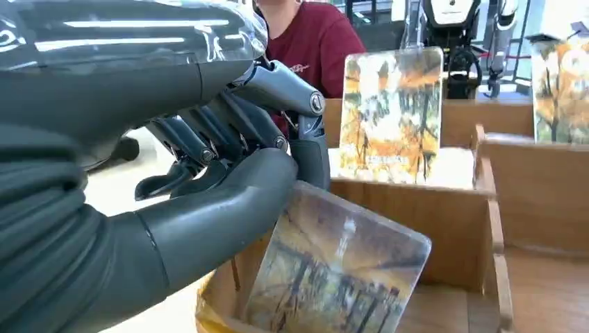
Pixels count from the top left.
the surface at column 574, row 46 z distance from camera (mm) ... 156
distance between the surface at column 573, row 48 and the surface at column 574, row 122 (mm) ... 40
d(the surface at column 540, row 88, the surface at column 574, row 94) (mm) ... 15
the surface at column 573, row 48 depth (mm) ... 156
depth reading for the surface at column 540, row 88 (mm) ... 161
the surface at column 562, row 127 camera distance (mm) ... 154
